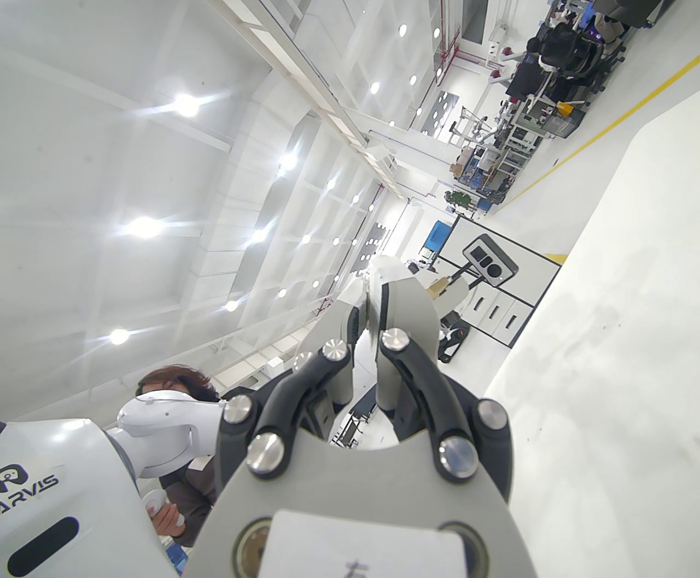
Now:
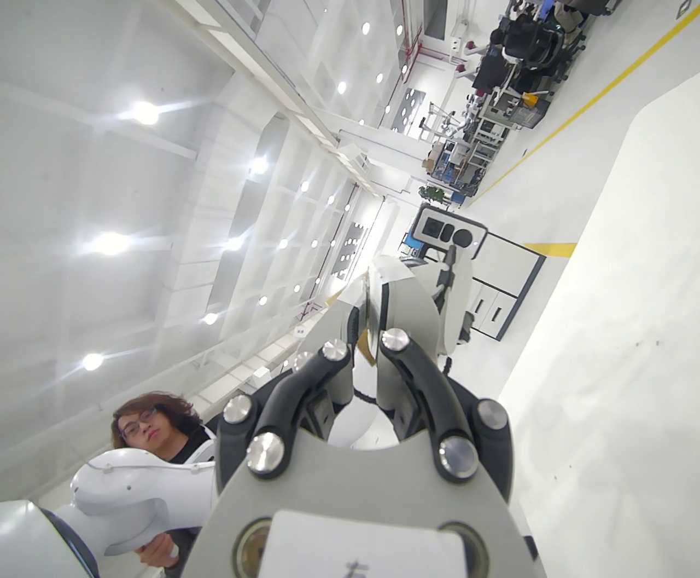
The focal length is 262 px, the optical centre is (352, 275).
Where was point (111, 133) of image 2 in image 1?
[154, 123]
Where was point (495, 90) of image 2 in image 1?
[529, 97]
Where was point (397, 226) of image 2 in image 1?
[419, 230]
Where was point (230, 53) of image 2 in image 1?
[269, 52]
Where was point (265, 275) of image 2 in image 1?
[286, 267]
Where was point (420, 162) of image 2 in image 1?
[448, 166]
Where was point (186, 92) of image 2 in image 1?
[224, 87]
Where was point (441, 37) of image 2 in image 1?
[478, 41]
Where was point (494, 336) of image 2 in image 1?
[507, 343]
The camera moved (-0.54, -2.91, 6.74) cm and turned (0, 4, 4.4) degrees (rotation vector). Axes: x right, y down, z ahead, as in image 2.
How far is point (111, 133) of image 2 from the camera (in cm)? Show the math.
Match in image 1: (154, 123)
Lens distortion: too large to triangulate
Estimated depth ≈ 250.6 cm
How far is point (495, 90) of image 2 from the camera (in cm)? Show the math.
Match in image 1: (529, 97)
Lens distortion: too large to triangulate
Estimated depth ≈ 429.7 cm
